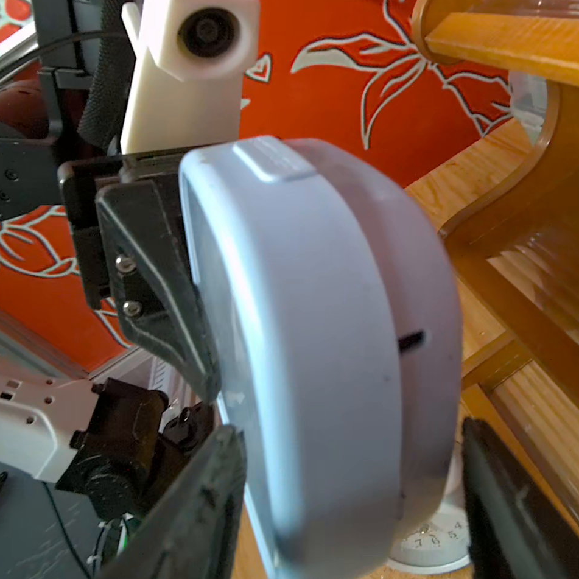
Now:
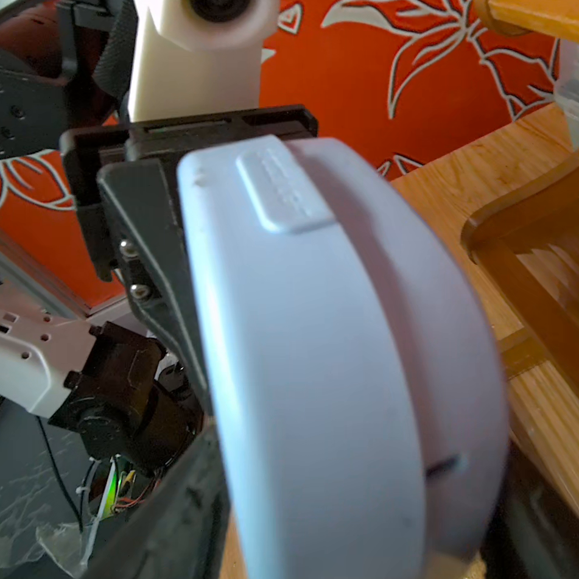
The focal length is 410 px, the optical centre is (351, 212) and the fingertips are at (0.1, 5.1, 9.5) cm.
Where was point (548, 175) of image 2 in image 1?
[506, 181]
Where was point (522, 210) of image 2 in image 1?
[487, 216]
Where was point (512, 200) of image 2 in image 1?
[477, 207]
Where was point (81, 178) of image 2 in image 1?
[78, 204]
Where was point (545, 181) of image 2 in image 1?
[505, 187]
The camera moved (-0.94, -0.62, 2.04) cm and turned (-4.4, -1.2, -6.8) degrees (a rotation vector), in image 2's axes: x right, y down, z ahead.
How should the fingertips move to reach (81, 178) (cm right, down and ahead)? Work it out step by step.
In image 1: (78, 204)
Lens distortion: small, but non-square pixels can throw off triangulation
Depth by eye ~ 14.7 cm
Right of the camera = (x - centre x) * depth / focal length = (81 - 351) * 14.7 / 410 = -9.7 cm
Down from the camera = (y - centre y) * depth / focal length = (178 - 212) * 14.7 / 410 = -1.2 cm
From the fingertips = (right, down, depth) - fingertips = (-9.7, -1.2, 14.7) - (0.1, 5.1, 9.5) = (-9.8, -6.3, 5.2) cm
If I closed now, would that point be between the fingertips? no
